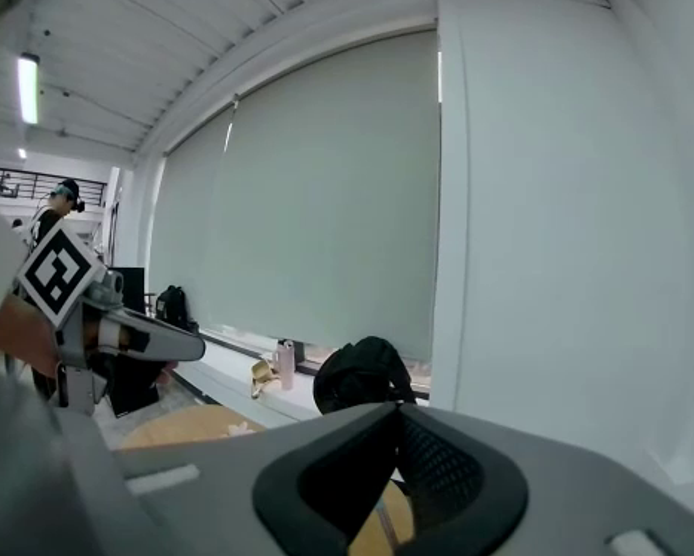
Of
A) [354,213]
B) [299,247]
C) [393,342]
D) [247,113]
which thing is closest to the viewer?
[393,342]

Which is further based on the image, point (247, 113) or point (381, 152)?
point (247, 113)

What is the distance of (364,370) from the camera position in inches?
31.63

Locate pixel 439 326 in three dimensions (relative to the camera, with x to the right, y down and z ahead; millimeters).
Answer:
(302, 160, 687)

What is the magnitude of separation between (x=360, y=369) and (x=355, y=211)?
2.385ft

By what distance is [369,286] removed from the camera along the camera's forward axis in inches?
41.60

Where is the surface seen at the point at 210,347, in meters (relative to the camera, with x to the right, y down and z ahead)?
(-1.176, 0.554, 1.791)

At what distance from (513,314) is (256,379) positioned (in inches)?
51.75

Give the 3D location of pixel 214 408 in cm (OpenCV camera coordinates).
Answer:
(-59.0, 53.2, 84.4)

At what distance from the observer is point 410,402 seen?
78.3cm

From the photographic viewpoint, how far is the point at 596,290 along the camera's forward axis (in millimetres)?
424

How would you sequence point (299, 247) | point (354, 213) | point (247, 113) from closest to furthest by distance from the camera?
point (354, 213)
point (299, 247)
point (247, 113)

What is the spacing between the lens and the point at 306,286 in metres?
1.235

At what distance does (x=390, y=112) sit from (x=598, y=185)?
3.261ft

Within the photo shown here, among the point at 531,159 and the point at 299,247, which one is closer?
the point at 531,159

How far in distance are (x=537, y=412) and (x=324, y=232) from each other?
47.86 inches

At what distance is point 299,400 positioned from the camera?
3.428 ft

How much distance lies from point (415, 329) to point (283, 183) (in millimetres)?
1127

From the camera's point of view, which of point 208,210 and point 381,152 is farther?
point 208,210

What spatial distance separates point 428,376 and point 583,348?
675mm

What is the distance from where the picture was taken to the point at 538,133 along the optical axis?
1.708 feet

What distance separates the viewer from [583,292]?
0.449 metres

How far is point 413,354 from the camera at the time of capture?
0.947m
